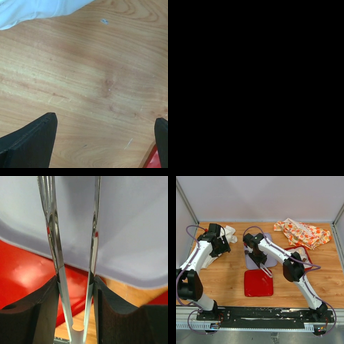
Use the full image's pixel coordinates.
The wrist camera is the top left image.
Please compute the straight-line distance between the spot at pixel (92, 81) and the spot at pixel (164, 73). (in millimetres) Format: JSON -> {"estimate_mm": 95}
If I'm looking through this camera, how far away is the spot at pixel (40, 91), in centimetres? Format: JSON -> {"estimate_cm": 27.3}
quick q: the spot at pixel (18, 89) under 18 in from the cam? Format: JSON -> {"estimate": true}
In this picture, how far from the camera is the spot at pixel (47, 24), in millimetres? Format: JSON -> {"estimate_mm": 245}
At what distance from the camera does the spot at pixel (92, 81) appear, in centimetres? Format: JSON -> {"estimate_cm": 27.0}
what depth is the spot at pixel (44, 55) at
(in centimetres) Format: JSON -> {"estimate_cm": 25.7}
